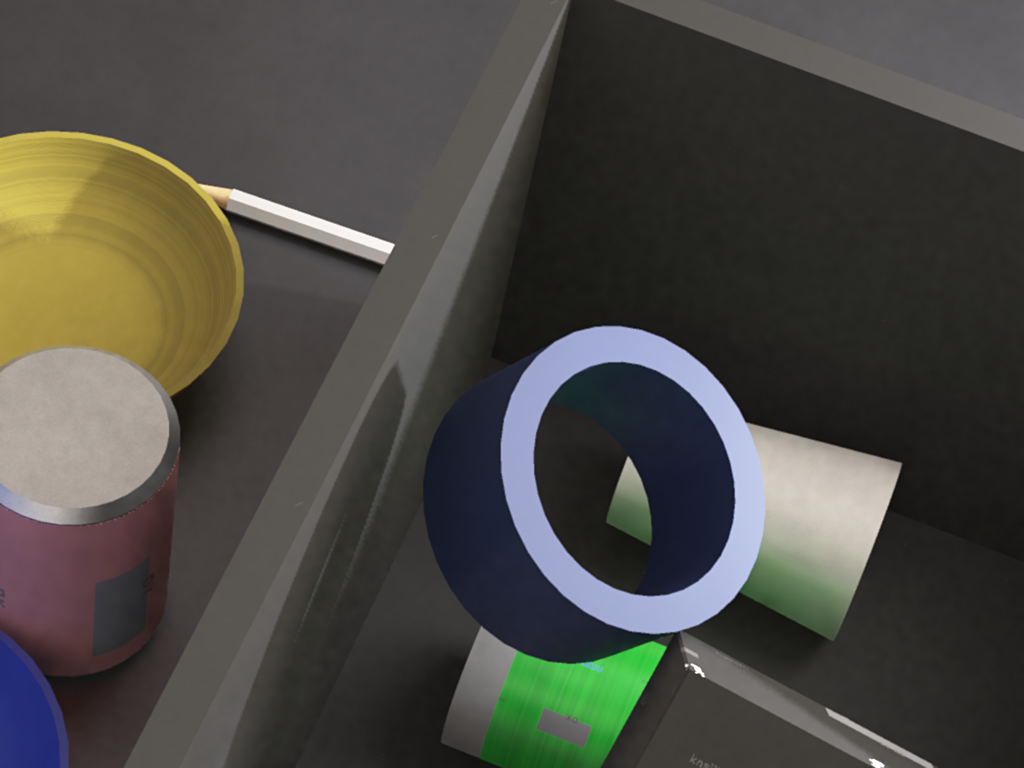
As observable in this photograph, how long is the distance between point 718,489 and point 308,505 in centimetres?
15.2

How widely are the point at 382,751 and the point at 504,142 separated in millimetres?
235

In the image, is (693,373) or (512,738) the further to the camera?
(512,738)

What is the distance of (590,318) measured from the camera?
3.833 feet

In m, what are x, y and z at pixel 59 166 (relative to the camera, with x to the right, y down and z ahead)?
(-0.180, -0.086, 1.208)

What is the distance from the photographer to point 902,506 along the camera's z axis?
1.188 metres

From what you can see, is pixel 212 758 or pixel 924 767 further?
pixel 924 767

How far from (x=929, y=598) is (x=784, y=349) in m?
0.116

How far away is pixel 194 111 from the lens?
1.266 meters

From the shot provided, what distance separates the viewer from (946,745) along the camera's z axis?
1134 millimetres

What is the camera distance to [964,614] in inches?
46.04

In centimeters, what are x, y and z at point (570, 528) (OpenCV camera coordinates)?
(2.2, 5.5, 116.7)

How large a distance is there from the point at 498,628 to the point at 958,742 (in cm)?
25.0

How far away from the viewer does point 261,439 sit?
1.175 meters

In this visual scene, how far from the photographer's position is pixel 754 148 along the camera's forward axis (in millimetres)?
1064

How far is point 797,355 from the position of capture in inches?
44.92
